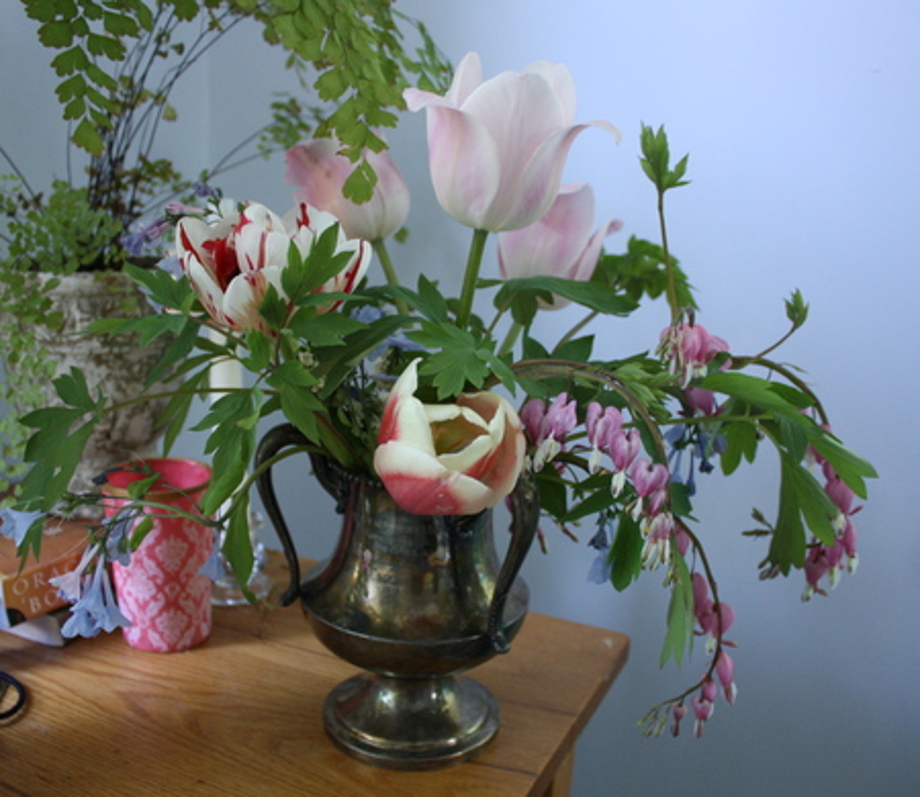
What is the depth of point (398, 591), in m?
0.637
